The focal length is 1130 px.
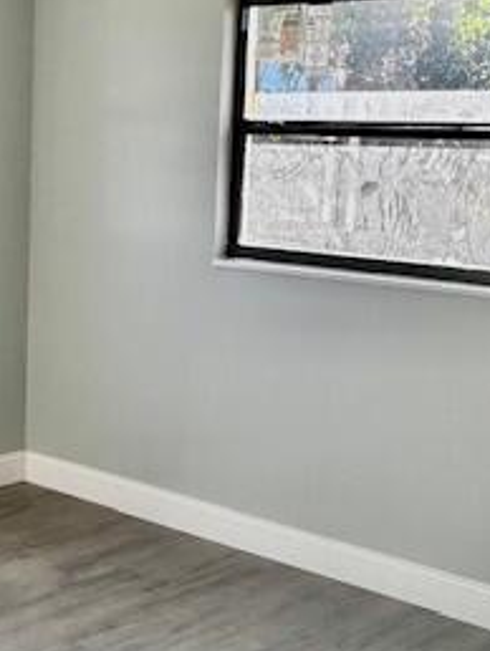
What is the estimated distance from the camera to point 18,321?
15.1ft

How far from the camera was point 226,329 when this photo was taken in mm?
4025

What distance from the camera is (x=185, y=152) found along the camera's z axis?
4.07 meters

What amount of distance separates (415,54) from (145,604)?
1911 millimetres

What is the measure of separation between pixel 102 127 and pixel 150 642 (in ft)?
6.57

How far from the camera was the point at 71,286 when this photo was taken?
14.7 ft

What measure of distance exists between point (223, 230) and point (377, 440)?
95 centimetres

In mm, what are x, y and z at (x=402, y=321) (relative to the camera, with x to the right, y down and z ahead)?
(495, -13, 3576)

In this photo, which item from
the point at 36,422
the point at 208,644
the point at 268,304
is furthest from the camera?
the point at 36,422

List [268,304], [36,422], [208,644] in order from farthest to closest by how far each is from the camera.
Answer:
[36,422], [268,304], [208,644]

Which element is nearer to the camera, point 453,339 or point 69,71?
point 453,339

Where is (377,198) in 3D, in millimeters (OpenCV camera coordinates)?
(428, -415, 3677)

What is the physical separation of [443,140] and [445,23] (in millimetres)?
356

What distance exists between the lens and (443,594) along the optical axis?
3.53 meters

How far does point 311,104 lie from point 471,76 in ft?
1.92

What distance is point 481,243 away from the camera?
3.46m

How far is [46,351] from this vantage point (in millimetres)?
4603

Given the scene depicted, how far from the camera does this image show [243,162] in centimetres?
400

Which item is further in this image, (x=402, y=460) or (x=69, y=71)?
(x=69, y=71)

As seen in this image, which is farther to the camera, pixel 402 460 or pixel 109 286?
pixel 109 286

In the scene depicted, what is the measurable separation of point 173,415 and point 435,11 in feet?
5.63

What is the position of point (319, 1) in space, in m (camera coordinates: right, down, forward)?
(0.25, -1.08, 3.76)

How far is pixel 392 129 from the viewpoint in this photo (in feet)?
11.8
